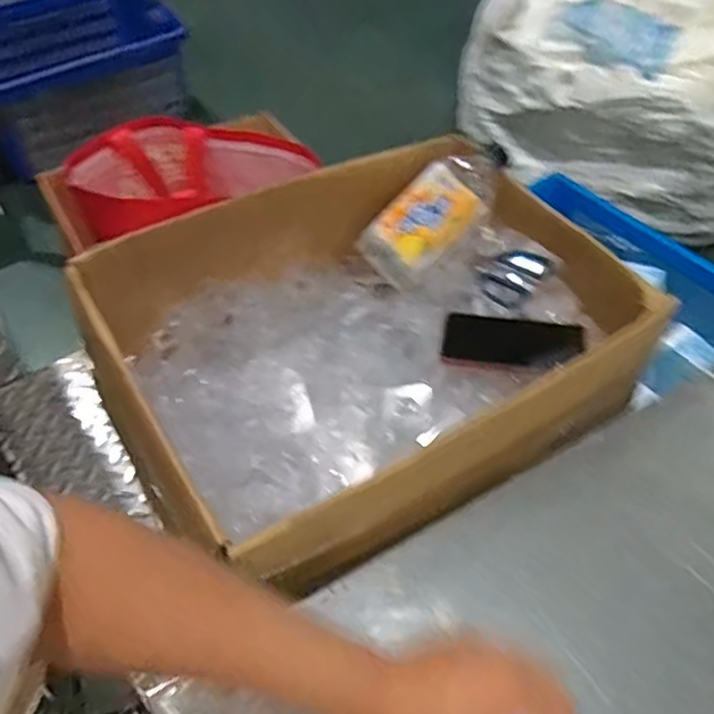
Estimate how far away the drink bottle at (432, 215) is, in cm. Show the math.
Edge pixels: (377, 273), (502, 147)
Real span ≈ 22.7 cm
Span in the image = sqrt((502 - 377)^2 + (273 - 147)^2) = 177 px
Focal length ≈ 660 px
Depth = focal length * real span / span in the image = 660 * 22.7 / 177 = 84.6 cm
